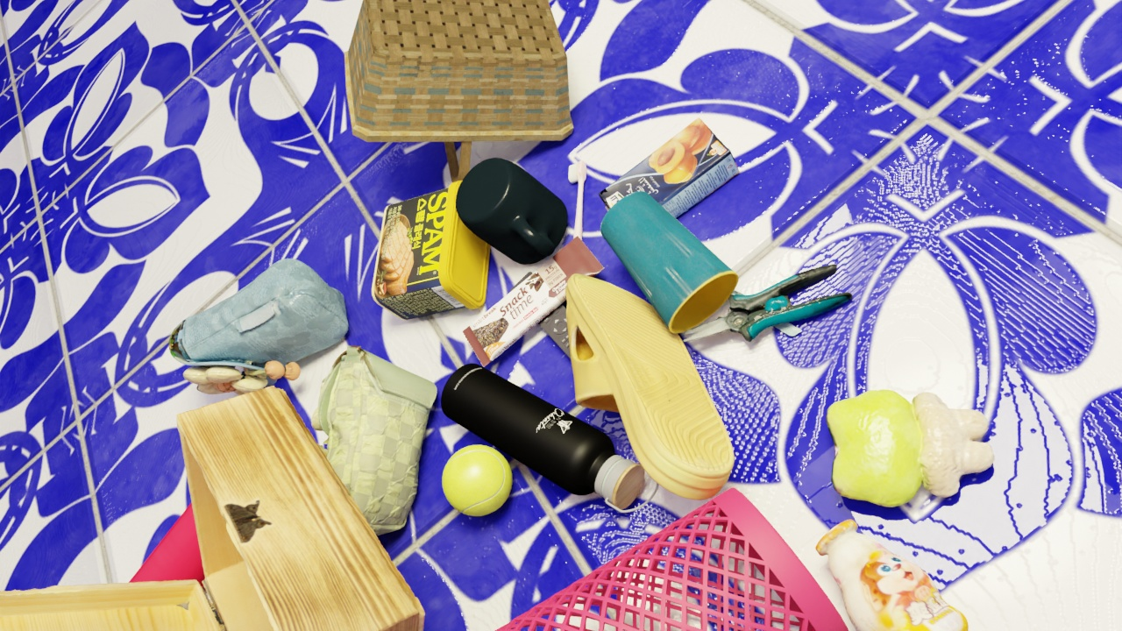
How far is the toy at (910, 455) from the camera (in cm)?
61.0
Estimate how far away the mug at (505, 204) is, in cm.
83.5
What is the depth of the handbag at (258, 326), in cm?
92.7
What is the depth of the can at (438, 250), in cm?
89.6
